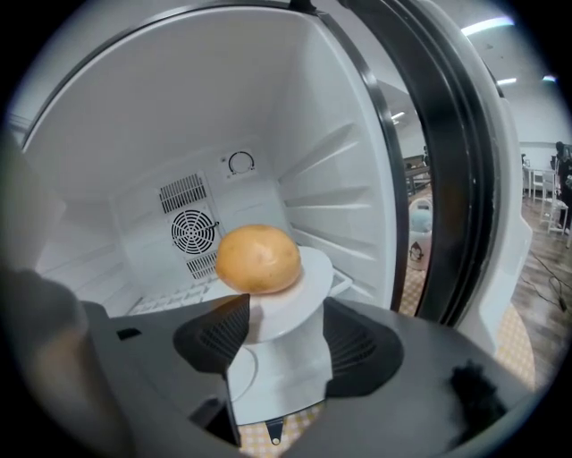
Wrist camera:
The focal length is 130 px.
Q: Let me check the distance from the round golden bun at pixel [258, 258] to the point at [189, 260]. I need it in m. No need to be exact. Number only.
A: 0.20
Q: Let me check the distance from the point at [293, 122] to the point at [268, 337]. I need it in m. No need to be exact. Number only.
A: 0.20
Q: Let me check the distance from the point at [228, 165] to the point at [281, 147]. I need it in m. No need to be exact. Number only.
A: 0.11
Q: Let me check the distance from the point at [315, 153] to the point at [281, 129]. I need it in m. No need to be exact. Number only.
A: 0.08
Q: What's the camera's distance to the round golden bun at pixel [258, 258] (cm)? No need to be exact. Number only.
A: 12
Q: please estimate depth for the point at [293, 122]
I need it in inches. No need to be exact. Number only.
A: 5
